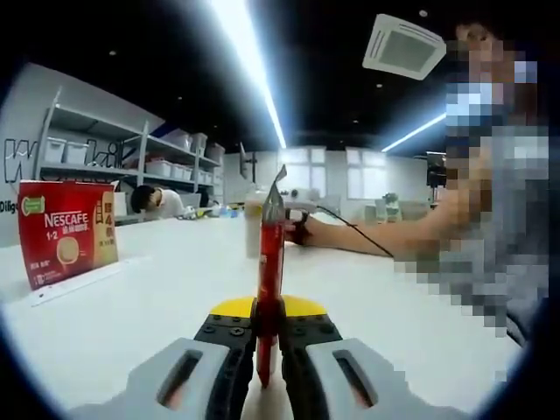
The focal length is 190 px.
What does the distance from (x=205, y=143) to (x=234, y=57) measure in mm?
2245

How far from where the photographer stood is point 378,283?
237 millimetres

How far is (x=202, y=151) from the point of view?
11.611ft

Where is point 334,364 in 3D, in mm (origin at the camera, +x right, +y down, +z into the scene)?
(21, 53, 45)

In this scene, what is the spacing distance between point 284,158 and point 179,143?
9.944 ft

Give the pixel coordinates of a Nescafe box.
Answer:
[66, 232]

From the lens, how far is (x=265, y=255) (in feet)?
0.318

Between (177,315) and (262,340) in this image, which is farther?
(177,315)

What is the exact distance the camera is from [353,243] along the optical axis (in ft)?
1.342

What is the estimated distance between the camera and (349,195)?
4.843m

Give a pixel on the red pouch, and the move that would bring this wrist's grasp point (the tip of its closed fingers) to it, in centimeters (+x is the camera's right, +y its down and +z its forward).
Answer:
[269, 271], offset (0.1, -1.8, -2.9)

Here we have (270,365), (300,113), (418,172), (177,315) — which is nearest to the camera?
(270,365)

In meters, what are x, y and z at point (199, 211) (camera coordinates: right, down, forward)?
(-0.481, 0.000, 1.141)

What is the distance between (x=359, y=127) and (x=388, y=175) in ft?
6.573

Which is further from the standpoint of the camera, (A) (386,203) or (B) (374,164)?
(B) (374,164)

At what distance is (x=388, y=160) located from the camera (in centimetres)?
467.4

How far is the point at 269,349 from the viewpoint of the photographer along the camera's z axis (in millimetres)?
89

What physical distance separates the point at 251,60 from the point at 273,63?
36.3 cm

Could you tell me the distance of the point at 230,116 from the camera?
3334mm
